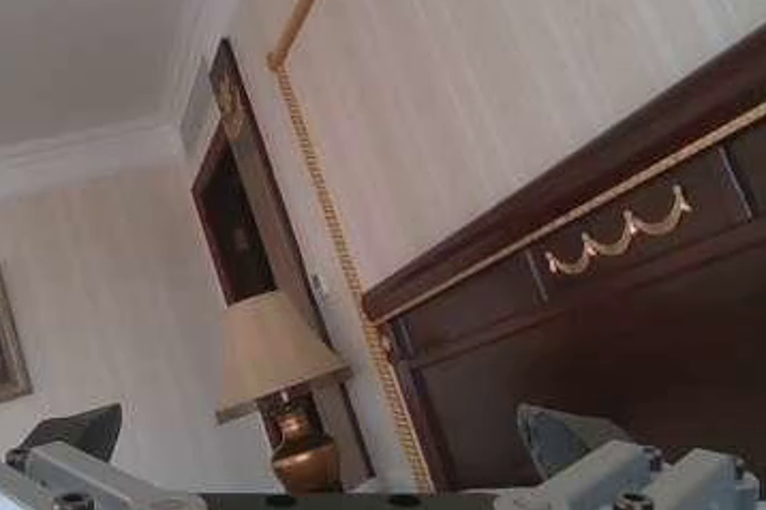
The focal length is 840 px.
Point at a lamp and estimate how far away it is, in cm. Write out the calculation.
Position in the image: (279, 356)
Edges: (276, 475), (289, 298)
Size in pixels = sqrt((289 - 276)^2 + (475 - 298)^2) = 177 px
True size: about 53.6 cm
Depth = focal length * true size / size in pixels = 840 * 53.6 / 177 = 254.4 cm
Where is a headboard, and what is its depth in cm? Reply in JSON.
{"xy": [741, 275], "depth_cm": 109.2}
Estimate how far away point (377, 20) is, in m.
1.934
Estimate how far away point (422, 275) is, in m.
1.897
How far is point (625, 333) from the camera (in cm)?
133.0
